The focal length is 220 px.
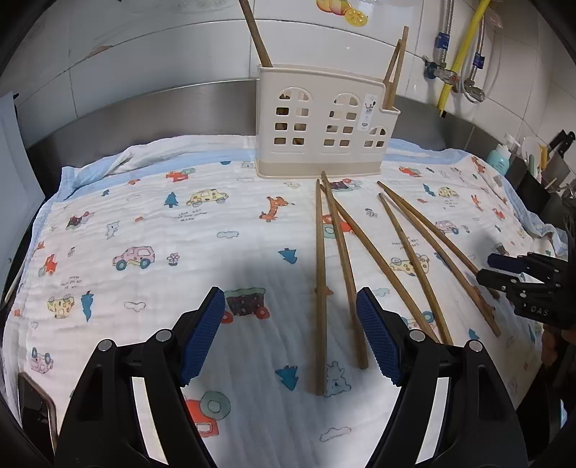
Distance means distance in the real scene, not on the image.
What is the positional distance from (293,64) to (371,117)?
0.174 meters

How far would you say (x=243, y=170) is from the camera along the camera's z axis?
29.1 centimetres

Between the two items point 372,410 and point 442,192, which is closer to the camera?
point 372,410

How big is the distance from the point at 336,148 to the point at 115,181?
333mm

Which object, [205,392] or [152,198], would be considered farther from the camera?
[152,198]

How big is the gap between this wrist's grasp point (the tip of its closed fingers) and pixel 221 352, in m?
0.070

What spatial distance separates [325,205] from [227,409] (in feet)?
0.738

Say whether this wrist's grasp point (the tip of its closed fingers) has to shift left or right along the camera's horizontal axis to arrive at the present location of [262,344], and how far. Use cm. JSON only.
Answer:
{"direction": "left", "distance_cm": 2.0}

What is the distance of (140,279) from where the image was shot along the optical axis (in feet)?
0.541

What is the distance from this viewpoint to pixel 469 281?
19.2 centimetres

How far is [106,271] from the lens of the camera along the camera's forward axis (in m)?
0.163

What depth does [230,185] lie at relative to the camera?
265 millimetres

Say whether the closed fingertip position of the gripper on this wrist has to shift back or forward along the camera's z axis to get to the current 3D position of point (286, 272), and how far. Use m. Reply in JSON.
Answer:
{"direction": "forward", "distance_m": 0.058}

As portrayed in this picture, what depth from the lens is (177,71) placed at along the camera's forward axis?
24.6 centimetres

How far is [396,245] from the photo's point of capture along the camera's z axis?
22.1cm

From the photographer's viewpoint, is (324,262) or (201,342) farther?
(324,262)

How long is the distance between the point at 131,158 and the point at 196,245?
0.724 ft

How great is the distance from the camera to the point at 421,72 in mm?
329

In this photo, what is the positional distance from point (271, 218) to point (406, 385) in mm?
202

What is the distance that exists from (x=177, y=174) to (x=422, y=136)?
531 mm

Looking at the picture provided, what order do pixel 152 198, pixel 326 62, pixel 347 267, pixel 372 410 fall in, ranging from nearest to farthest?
pixel 372 410 < pixel 347 267 < pixel 152 198 < pixel 326 62

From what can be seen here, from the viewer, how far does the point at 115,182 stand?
259mm

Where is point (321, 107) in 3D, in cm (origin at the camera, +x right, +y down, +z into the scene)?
(3.5, -14.1, 22.1)

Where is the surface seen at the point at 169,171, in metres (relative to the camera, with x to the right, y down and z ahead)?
(-0.175, -0.089, 0.280)

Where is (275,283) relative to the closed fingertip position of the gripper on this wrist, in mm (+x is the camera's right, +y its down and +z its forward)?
(-12, 7, 50)

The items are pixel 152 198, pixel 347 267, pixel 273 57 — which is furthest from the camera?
pixel 273 57

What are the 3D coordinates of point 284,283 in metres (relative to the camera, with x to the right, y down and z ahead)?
(-0.005, 0.042, 0.181)
